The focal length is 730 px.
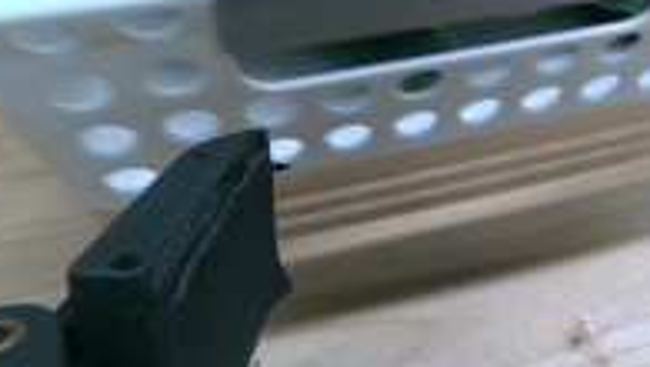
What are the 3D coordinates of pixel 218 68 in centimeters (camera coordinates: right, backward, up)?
(-1.5, -10.7, 1.7)

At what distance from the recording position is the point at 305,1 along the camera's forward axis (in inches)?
3.74

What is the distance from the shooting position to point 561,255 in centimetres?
15.2

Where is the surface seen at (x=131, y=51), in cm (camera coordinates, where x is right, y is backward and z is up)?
(-2.7, -10.9, 1.9)

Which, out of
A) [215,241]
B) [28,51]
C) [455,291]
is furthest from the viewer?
[455,291]

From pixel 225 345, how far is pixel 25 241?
0.093 m

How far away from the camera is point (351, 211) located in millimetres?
161

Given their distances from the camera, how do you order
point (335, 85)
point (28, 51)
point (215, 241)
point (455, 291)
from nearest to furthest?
1. point (215, 241)
2. point (28, 51)
3. point (335, 85)
4. point (455, 291)

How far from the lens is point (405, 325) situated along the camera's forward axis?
147mm

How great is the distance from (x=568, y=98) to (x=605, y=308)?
4.5 centimetres

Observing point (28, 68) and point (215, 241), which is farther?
point (28, 68)

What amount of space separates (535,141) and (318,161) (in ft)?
0.171

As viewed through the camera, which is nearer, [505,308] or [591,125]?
[505,308]

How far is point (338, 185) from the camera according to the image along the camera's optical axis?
0.538 feet

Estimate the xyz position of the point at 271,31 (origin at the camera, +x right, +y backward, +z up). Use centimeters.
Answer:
(-0.7, -9.9, 2.1)

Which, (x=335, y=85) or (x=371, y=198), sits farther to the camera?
(x=371, y=198)

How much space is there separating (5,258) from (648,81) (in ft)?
0.468

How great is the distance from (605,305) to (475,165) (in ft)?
0.139

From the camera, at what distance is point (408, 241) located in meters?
0.156

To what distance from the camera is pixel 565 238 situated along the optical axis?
0.503 ft

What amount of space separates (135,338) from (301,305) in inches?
3.24

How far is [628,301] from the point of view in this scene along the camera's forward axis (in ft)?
0.476

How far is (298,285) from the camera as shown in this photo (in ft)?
0.502
